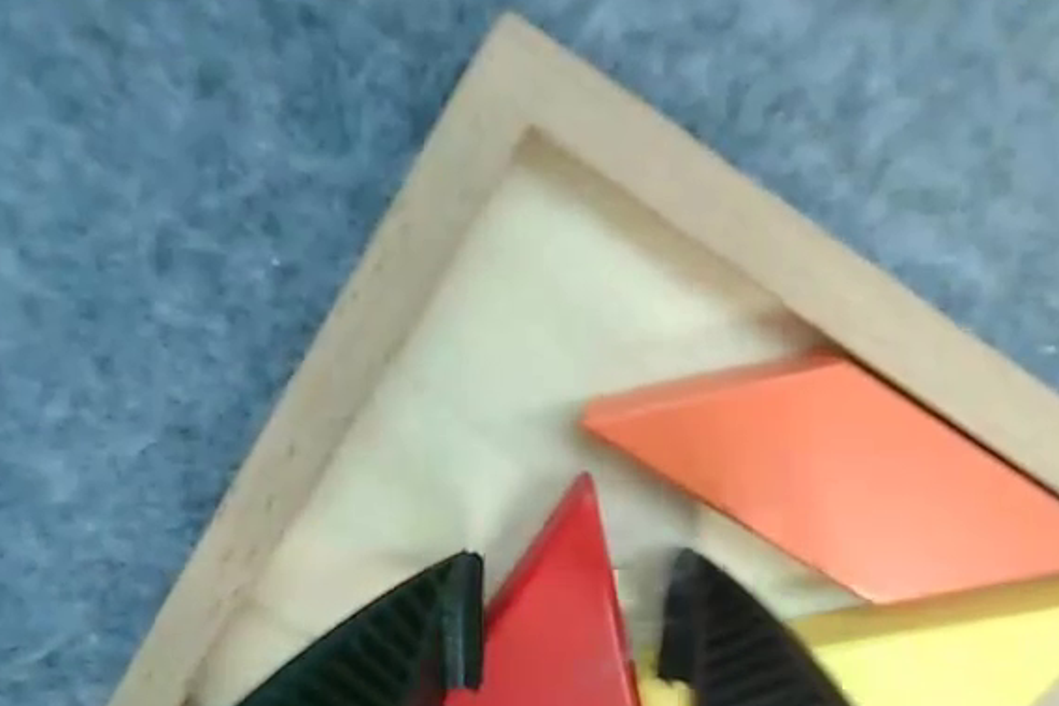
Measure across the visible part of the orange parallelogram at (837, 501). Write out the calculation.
Actual span ≈ 2.8 cm
Endpoints: (800, 561), (902, 396)
Span in the image = sqrt((902 - 800)^2 + (561 - 396)^2) = 194 px
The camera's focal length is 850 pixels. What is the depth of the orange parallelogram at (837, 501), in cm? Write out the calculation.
Depth = focal length * actual span / span in the image = 850 * 2.8 / 194 = 12.3 cm
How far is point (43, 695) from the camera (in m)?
0.150
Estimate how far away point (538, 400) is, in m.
0.128
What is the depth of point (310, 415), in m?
0.128
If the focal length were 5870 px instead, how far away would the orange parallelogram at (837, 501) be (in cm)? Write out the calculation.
Depth = focal length * actual span / span in the image = 5870 * 2.8 / 194 = 84.7 cm
